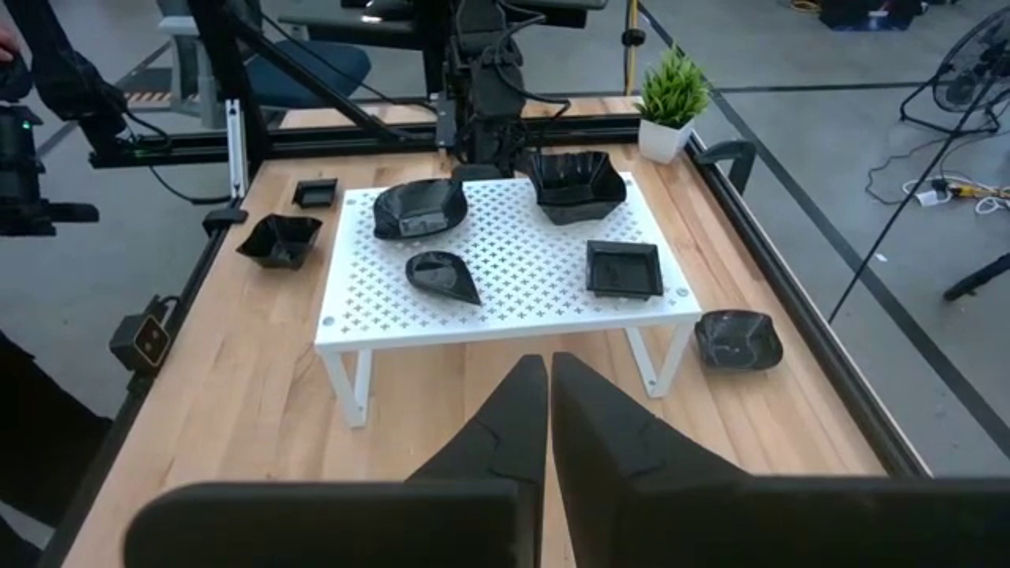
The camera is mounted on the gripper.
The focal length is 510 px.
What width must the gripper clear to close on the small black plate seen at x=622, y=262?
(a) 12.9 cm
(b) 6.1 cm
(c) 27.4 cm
b
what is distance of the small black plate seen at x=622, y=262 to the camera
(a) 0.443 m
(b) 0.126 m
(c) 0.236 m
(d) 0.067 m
a
